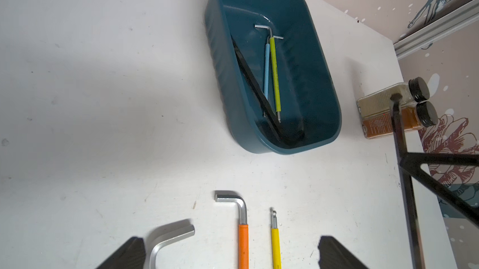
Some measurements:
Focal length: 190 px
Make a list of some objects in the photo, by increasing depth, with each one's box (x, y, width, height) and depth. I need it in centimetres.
- spice jar: [362, 101, 76, 38], 33.5 cm
- spice jar: [357, 77, 73, 41], 34.0 cm

